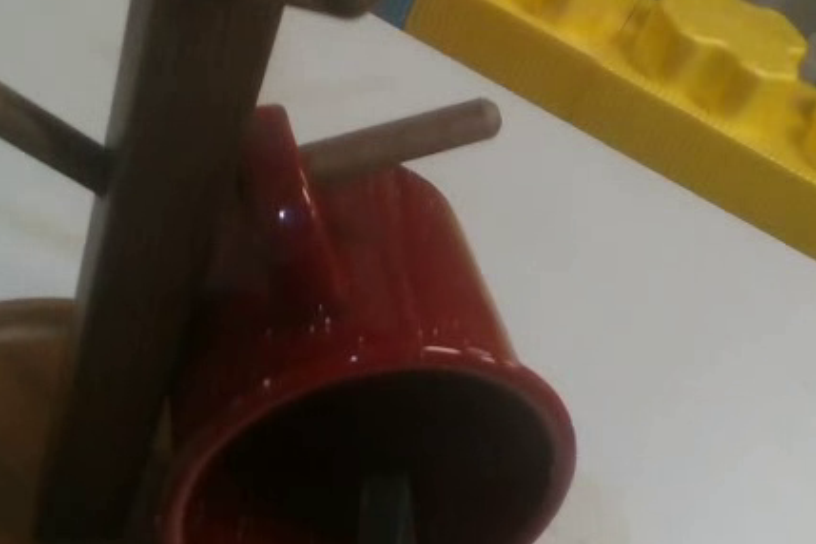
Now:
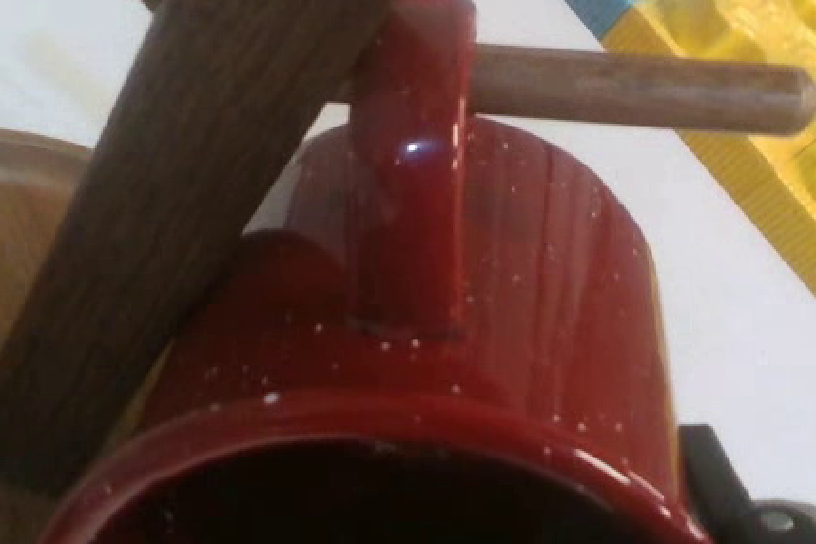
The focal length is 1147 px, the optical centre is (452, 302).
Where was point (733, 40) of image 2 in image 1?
out of view
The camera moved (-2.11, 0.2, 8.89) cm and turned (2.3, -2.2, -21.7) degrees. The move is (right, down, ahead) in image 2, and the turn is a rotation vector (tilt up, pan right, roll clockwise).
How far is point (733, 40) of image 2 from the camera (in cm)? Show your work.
Same point in image 1: out of view, so can't triangulate
Estimated depth ≈ 77.9 cm
